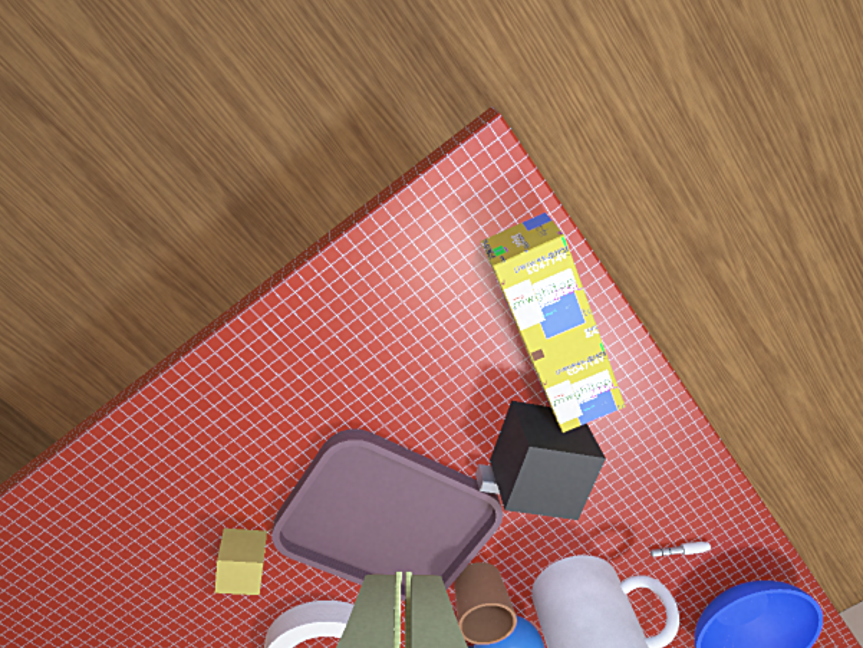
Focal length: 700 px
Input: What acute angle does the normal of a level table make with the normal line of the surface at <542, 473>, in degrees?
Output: approximately 0 deg
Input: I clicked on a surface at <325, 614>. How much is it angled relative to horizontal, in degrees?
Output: approximately 89 deg
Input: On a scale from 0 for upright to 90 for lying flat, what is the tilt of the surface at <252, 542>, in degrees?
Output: approximately 0 deg
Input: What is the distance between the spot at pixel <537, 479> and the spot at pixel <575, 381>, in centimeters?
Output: approximately 8.2 centimeters
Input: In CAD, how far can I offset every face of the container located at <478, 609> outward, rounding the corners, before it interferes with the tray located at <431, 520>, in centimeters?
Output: approximately 0.7 centimeters
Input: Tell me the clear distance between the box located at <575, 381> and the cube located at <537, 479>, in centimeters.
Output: approximately 0.7 centimeters
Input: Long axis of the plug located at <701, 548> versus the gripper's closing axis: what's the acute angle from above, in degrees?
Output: approximately 6 deg
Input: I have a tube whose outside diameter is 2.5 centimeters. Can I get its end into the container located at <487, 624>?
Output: yep
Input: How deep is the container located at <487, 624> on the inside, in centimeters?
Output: approximately 4.7 centimeters
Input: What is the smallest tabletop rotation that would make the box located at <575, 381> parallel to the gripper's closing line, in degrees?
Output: approximately 65 deg
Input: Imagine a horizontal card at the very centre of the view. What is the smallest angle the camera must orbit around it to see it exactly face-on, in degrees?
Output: approximately 28 deg
